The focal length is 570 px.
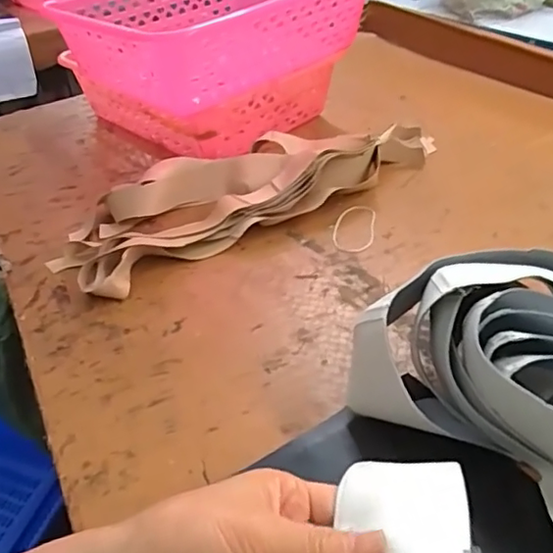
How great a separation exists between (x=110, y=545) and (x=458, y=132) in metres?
0.764

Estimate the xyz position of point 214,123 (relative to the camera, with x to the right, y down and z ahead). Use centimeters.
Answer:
(-8.4, -20.7, 73.7)

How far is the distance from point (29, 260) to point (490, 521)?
54.1cm

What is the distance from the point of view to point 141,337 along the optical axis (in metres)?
0.569

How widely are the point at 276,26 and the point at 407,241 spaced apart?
31.6 cm

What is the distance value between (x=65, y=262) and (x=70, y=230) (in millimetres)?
74

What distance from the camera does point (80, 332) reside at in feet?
1.886

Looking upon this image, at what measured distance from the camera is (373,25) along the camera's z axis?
122.8 cm

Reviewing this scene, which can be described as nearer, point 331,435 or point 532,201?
point 331,435

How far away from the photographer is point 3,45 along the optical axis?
1315 mm

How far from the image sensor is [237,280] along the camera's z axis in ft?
2.063

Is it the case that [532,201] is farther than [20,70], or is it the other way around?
[20,70]

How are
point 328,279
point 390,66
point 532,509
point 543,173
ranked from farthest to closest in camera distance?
point 390,66
point 543,173
point 328,279
point 532,509

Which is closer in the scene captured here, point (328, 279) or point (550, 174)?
point (328, 279)

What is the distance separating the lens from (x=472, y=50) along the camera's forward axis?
1.049 metres

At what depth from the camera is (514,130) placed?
87.6cm

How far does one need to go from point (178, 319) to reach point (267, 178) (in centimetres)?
24.4

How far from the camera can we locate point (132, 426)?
495mm

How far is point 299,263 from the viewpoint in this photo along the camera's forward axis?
2.125 ft

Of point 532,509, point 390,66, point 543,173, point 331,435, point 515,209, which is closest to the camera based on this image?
point 532,509

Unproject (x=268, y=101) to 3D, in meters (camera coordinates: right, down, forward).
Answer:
(-0.012, -0.250, 0.782)

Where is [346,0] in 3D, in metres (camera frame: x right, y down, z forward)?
(0.097, -0.382, 0.751)

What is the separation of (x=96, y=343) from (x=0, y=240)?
0.822ft
